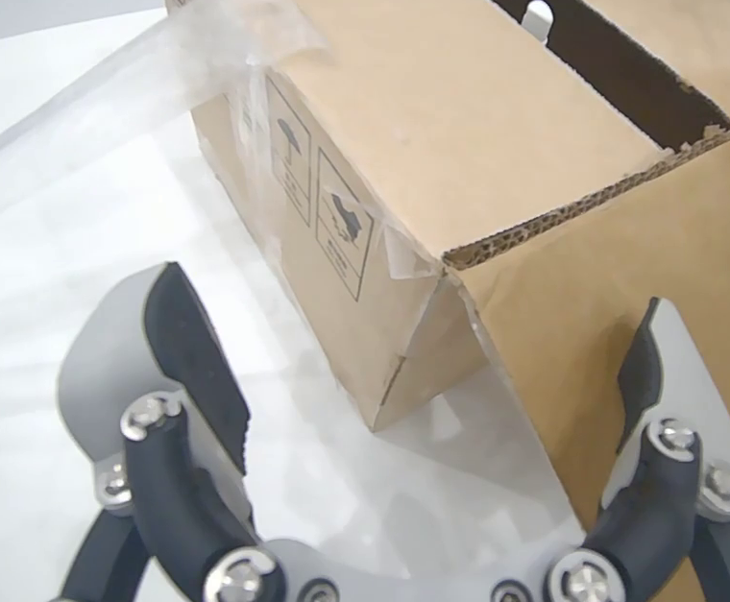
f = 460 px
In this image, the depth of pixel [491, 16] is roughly 18 cm.
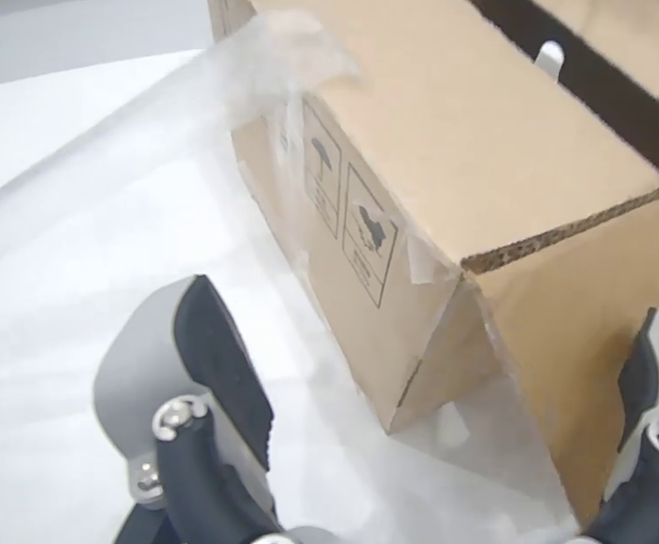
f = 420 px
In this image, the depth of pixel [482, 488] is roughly 22 cm.
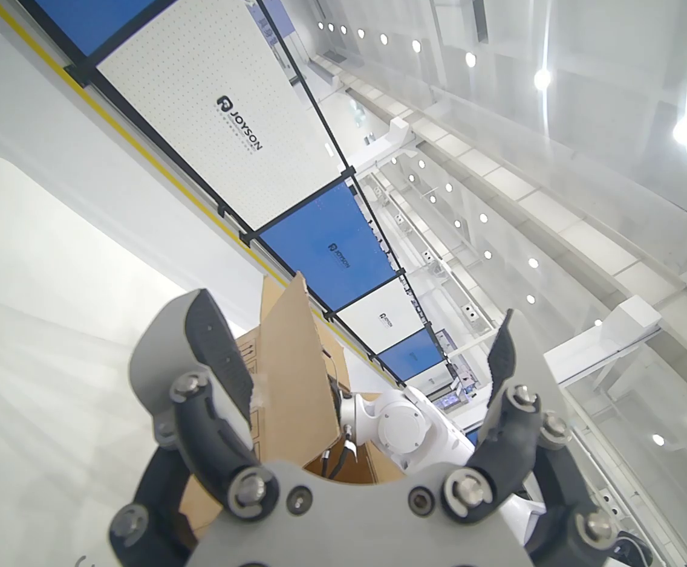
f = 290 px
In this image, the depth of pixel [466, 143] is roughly 931 cm.
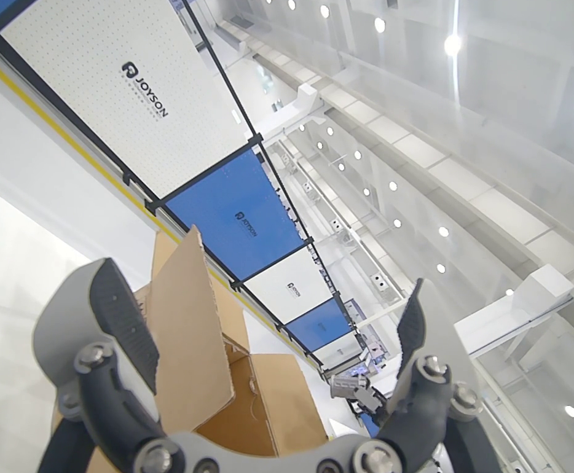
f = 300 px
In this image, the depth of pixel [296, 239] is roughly 359 cm.
